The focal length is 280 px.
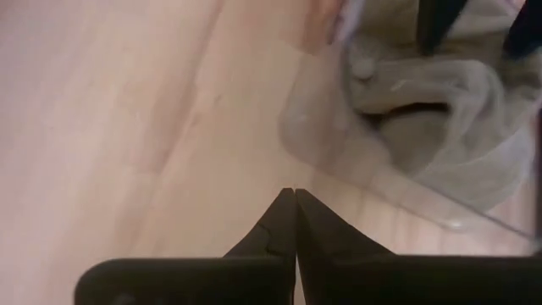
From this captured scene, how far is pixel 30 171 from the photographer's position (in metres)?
0.167

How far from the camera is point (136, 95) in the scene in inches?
7.60

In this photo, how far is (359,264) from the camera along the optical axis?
0.165ft

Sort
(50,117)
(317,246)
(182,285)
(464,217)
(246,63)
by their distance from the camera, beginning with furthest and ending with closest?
(464,217) > (246,63) > (50,117) > (317,246) > (182,285)

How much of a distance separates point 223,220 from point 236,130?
0.225 ft

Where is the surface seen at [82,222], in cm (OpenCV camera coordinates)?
(-11.8, 4.3, 17.2)

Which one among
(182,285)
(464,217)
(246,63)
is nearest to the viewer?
(182,285)

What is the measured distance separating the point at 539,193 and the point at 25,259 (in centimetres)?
47.8

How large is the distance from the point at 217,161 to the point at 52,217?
10.7cm

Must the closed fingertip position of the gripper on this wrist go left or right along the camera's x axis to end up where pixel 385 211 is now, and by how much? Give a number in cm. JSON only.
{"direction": "right", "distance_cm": 9.3}

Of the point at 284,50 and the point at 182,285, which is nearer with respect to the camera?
the point at 182,285

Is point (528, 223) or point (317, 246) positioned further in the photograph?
point (528, 223)

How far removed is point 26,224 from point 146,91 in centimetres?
10.9

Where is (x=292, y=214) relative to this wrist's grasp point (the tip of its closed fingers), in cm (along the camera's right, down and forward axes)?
(-0.4, -0.1, -2.9)

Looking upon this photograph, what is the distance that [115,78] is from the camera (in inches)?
7.50

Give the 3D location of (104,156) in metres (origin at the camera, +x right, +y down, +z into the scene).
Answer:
(-0.110, 0.001, 0.181)

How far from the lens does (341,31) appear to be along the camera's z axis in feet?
0.850

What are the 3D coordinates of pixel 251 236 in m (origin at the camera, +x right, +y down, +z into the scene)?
(-0.004, 0.020, 0.067)

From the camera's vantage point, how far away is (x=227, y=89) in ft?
0.705

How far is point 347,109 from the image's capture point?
0.248m

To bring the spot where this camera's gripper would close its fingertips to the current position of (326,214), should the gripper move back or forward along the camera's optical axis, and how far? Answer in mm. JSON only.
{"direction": "back", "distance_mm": 28}

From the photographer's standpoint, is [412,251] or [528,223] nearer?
[412,251]

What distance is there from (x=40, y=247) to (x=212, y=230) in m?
0.103

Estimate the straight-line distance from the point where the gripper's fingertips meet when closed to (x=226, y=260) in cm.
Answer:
7.5

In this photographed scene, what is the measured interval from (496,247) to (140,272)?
1.188 ft

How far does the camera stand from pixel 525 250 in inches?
11.54

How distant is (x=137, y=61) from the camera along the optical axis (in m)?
0.197
